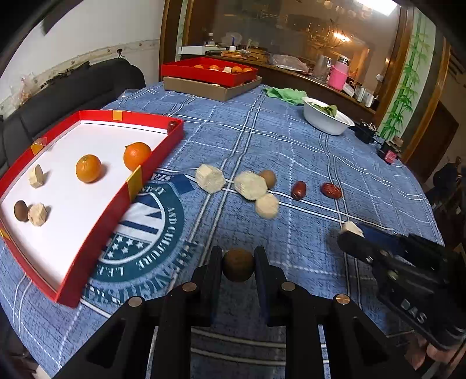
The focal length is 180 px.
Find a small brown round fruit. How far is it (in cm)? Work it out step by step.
Pixel: (238, 264)
Edge pixels: (238, 247), (238, 282)
Apparent span = 282 - 247 = 35 px
Physical span ~ 2.2 cm
Depth = focal length * physical span / apparent span = 180 * 2.2 / 35 = 11.3 cm
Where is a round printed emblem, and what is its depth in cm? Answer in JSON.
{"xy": [146, 230], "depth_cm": 14.4}
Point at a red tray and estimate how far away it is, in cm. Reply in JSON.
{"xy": [149, 170], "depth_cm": 17.8}
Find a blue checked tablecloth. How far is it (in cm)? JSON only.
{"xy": [291, 140], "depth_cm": 29.4}
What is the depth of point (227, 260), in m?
0.107
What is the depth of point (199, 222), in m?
0.159
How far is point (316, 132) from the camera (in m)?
0.346
